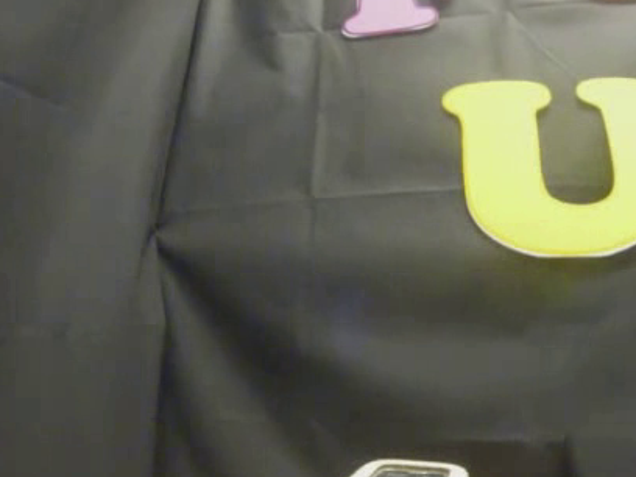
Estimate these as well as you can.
A string stretched from the surface at x=130, y=228 to the surface at x=614, y=317 would measure 0.796 m.
Seen from the camera, the surface at x=130, y=228 lies at a depth of 0.834 m.
The straight-line distance between the surface at x=326, y=119 and the surface at x=457, y=231 is 0.352 m.
The surface at x=88, y=159 appears at a camera distance of 0.782 m.
The actual distance between the surface at x=222, y=365 and the surface at x=88, y=159 is close to 0.471 m.
In this photo, of the surface at x=614, y=317 and the surface at x=326, y=119, the one closer to the camera is the surface at x=614, y=317.
Of the surface at x=222, y=365 and the surface at x=471, y=321, the one nearer the lens is the surface at x=471, y=321.
In camera coordinates, the surface at x=457, y=231 has a depth of 0.730 m.
